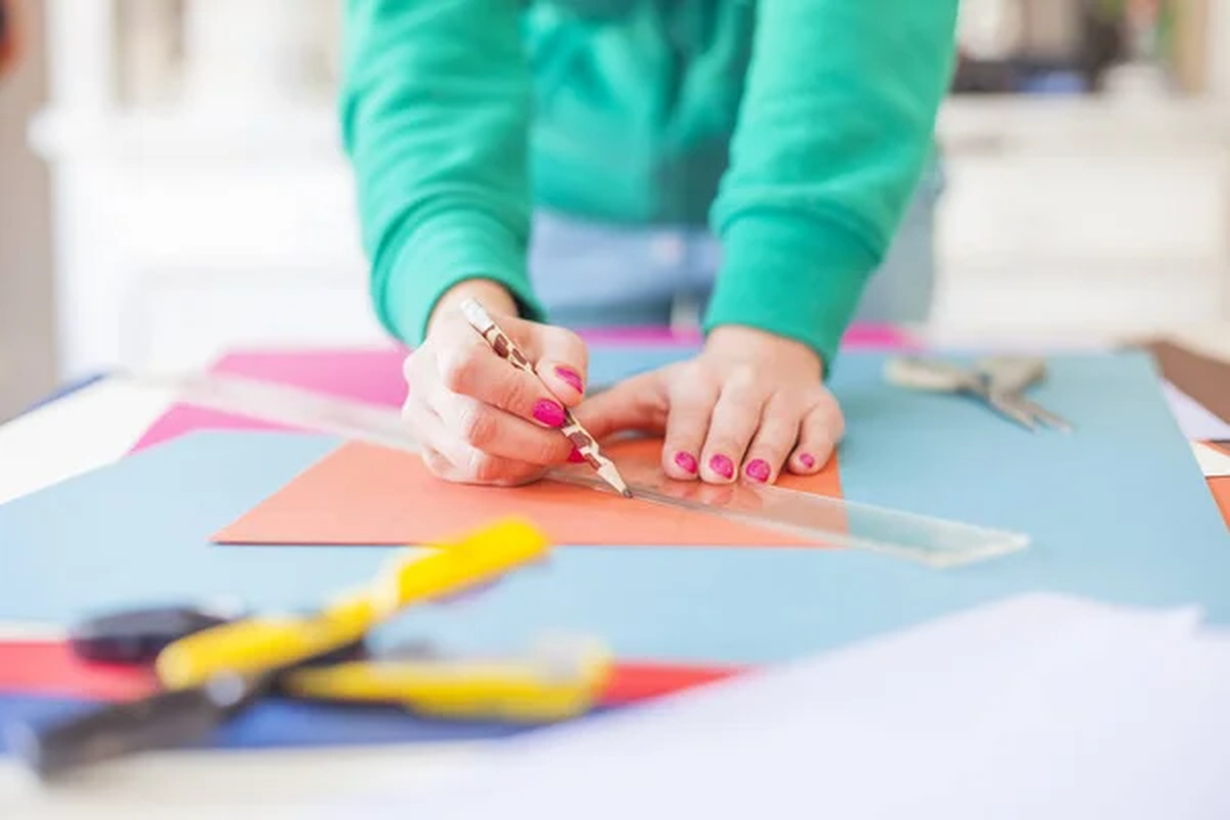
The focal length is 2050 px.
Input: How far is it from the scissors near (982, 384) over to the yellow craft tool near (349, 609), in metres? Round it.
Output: 0.57
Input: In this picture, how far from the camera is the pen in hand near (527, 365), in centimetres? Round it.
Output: 103
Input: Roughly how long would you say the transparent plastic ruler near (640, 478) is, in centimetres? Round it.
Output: 44
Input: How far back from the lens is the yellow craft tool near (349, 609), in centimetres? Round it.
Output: 78
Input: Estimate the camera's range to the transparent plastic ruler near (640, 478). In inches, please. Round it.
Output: 41
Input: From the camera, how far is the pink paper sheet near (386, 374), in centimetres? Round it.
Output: 135
